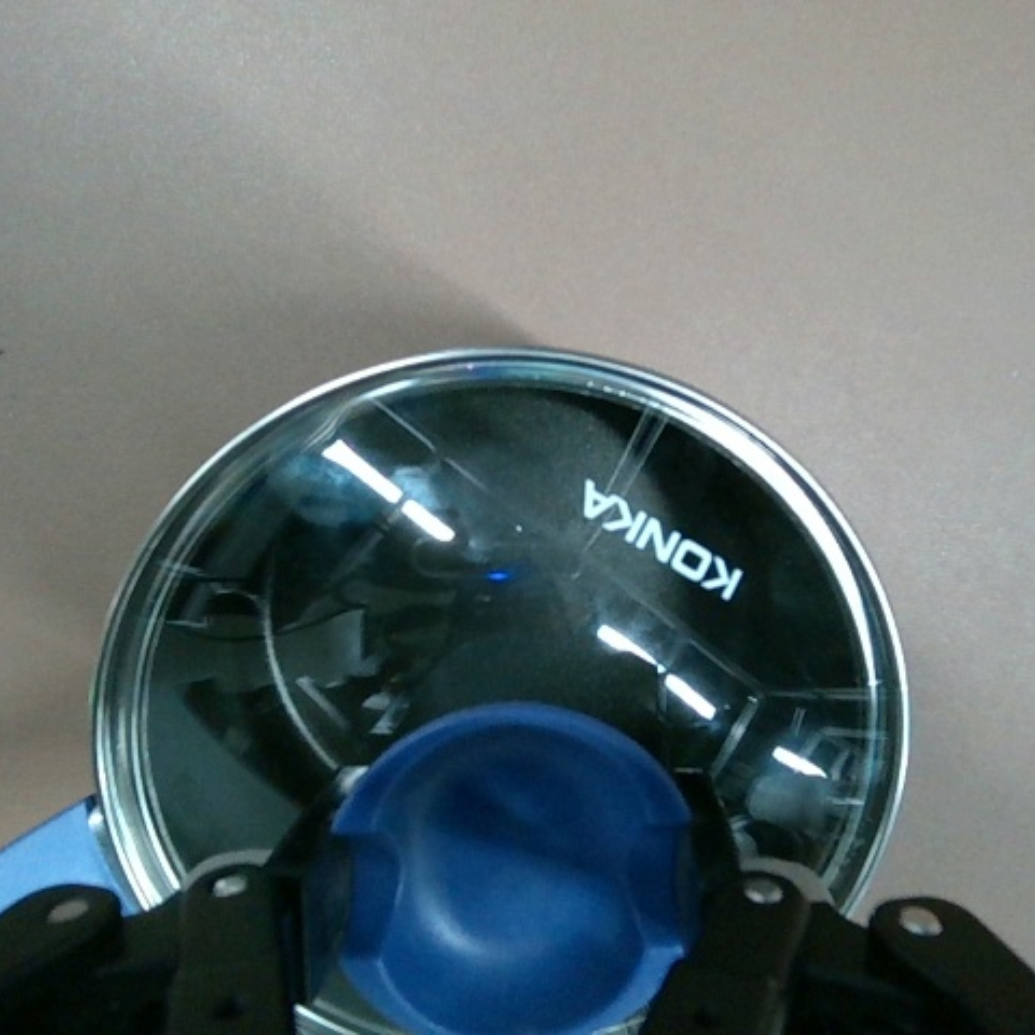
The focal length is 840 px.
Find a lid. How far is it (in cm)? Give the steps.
Position in the image: (453, 529)
Endpoints: (109, 626), (894, 630)
Apparent span = sqrt((894 - 109)**2 + (630 - 626)**2) = 785 px
Actual span ~ 15.6 cm
Depth = focal length * actual span / apparent span = 840 * 15.6 / 785 = 16.7 cm
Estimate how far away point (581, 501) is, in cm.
17.1
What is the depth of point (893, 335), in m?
0.252
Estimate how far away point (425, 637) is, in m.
0.176
